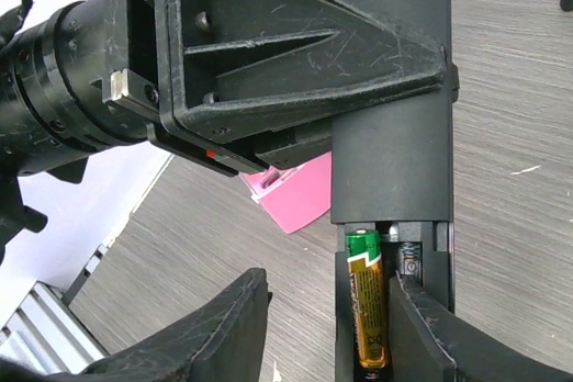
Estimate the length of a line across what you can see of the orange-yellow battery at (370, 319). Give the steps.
Actual size ≈ 4.1 cm
Endpoints: (362, 231), (375, 370)
Size in the image = sqrt((375 - 362)^2 + (370 - 231)^2) = 140 px
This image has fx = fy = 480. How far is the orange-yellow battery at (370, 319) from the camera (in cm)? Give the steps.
Depth = focal length * actual size / size in the image = 480 * 4.1 / 140 = 14.1 cm
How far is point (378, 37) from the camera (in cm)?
14.2
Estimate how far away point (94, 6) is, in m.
0.17
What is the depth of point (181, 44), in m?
0.15
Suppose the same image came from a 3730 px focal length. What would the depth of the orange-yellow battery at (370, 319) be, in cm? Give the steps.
Depth = focal length * actual size / size in the image = 3730 * 4.1 / 140 = 109.2 cm
